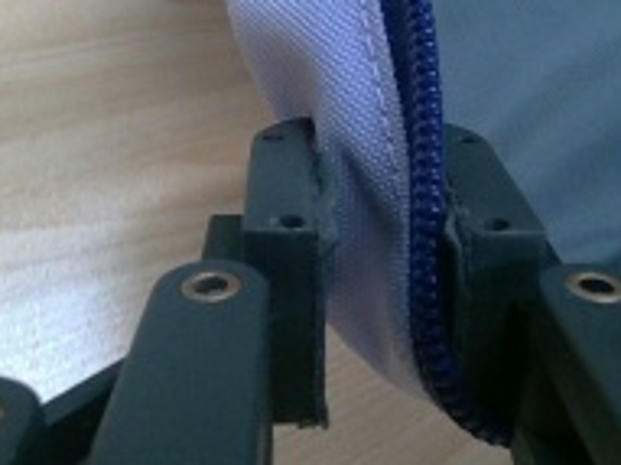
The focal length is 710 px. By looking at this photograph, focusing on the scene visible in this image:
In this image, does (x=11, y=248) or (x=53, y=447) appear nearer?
(x=53, y=447)

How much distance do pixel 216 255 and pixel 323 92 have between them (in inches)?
1.09

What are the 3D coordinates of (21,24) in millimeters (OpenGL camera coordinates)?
(-83, 60, -200)

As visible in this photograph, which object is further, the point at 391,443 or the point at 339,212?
the point at 391,443

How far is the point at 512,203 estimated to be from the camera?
86mm

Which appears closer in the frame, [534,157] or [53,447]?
[53,447]

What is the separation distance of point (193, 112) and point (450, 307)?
137 millimetres

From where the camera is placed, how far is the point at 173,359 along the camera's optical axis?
66 mm

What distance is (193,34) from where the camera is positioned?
0.22 meters

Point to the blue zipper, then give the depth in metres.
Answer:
(417, 144), 0.088 metres

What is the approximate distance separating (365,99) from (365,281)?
0.080 feet

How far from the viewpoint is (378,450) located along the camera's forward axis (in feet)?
0.59

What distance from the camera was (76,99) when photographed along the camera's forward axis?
195mm

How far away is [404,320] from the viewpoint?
0.290ft

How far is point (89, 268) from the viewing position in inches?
6.94

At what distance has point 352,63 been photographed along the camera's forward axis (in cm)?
9.3

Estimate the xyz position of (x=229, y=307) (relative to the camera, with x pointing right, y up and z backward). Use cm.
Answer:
(-0.8, -0.8, -7.4)

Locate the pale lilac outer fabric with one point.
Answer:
[313, 47]

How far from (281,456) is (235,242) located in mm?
94
